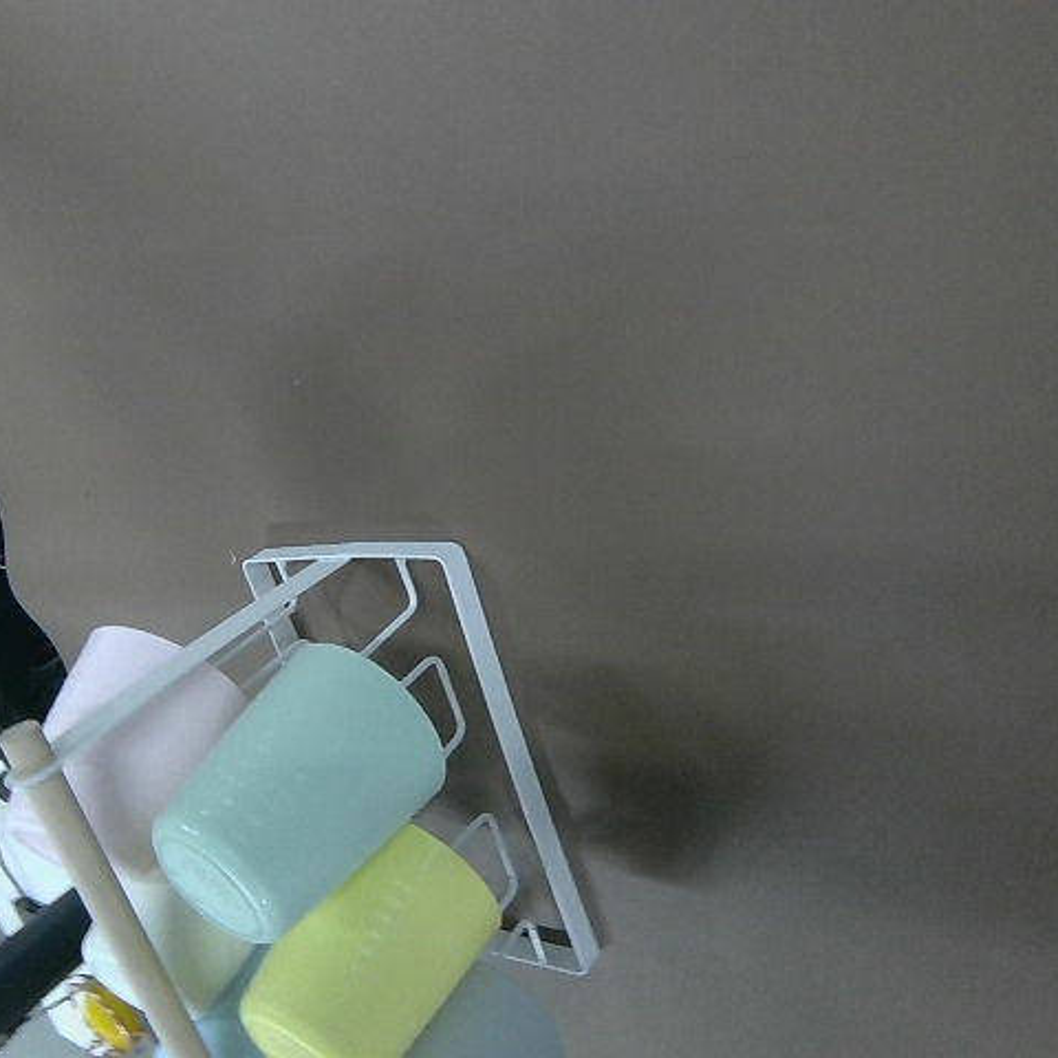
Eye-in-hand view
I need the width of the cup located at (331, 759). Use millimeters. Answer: About 64 mm across.
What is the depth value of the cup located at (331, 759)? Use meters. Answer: I'd say 0.345 m.
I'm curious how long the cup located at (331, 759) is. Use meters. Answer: I make the cup located at (331, 759) about 0.098 m.
